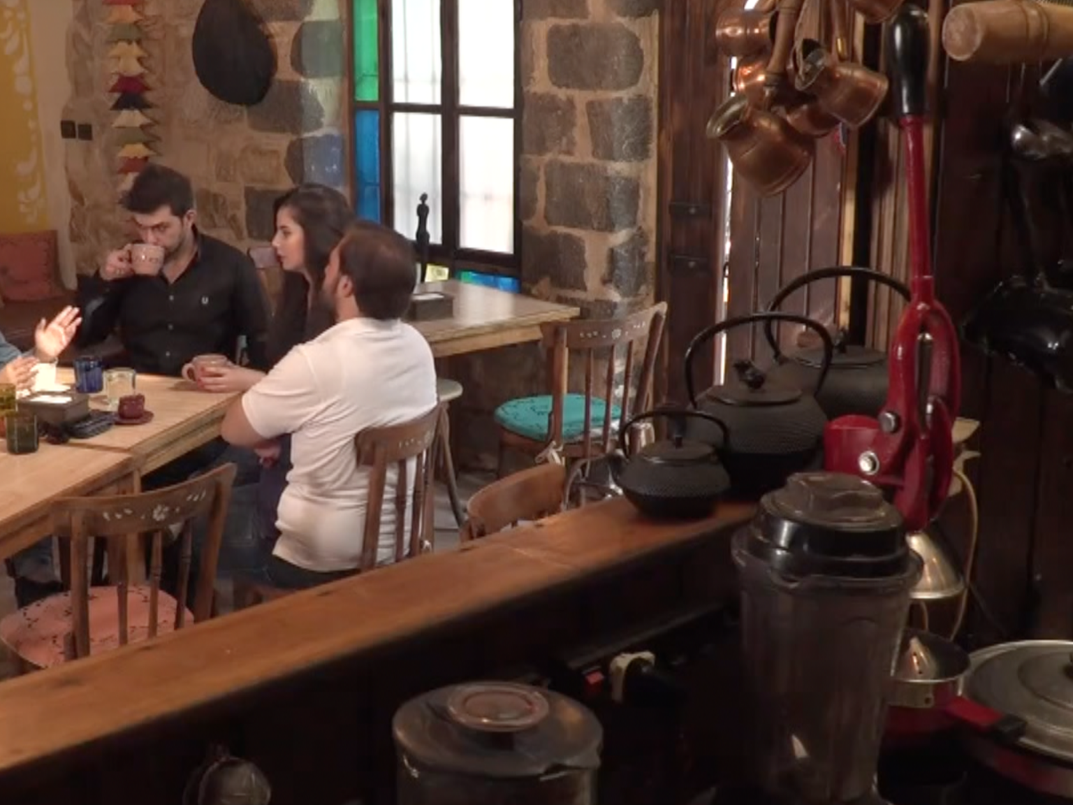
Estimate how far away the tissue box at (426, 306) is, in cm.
465.6
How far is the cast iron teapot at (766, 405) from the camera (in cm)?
196.6
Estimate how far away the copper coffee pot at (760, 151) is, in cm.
219.1
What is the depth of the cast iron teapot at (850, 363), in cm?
209.2
